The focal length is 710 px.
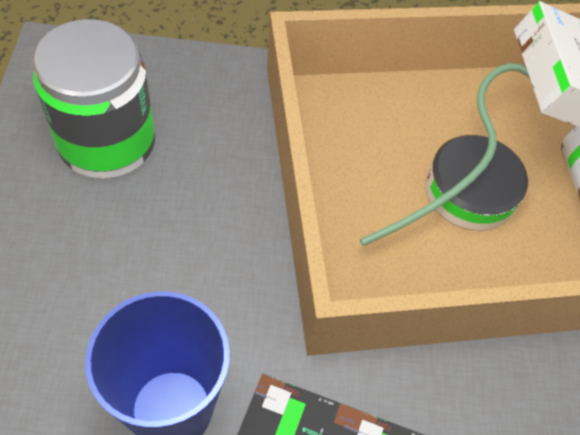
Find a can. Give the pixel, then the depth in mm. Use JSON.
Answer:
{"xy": [484, 191], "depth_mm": 604}

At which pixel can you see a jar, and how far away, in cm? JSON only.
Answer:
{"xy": [95, 98], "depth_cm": 54.0}

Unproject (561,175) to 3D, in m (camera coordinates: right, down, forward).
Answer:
(0.254, -0.039, 0.662)

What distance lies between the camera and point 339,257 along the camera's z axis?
0.601 metres

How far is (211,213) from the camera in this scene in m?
0.618

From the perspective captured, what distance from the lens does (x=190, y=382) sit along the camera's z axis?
0.535 metres

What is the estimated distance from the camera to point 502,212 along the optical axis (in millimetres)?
599

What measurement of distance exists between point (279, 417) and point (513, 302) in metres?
0.190

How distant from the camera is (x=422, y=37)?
0.679 meters

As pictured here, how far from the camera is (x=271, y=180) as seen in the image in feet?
2.099

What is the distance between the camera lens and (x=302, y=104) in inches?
26.96

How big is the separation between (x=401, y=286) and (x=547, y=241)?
14.4 centimetres

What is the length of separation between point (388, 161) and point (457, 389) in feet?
0.715

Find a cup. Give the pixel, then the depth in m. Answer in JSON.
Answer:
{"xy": [159, 367], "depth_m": 0.526}

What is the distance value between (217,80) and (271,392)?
320mm

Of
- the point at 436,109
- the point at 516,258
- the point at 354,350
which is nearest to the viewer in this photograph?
the point at 354,350

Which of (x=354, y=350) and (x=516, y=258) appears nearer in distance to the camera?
(x=354, y=350)

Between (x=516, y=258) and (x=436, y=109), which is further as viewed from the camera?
(x=436, y=109)

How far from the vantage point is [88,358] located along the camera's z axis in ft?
1.396

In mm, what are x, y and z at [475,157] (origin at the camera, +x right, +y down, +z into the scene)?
(163, -53, 622)
